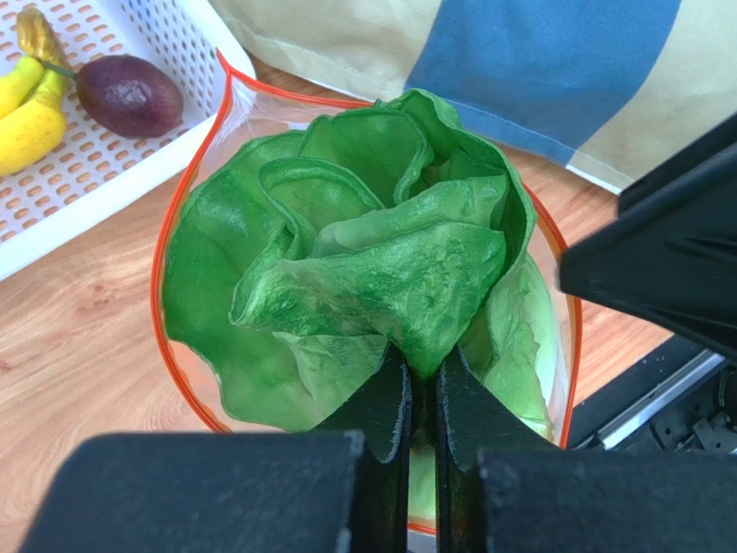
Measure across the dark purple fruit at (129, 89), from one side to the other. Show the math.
True size ~ 5.6 cm
Opposite edges: (129, 55), (129, 138)
Apparent size = 138 - 55 = 83 px
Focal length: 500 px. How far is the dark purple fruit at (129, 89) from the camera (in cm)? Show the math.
Distance = focal length * true size / apparent size = 500 * 5.6 / 83 = 33.7 cm
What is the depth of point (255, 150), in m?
0.15
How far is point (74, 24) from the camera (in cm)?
38.7
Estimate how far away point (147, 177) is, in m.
0.29
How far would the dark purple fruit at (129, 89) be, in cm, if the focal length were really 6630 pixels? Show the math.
Distance = focal length * true size / apparent size = 6630 * 5.6 / 83 = 447.3 cm
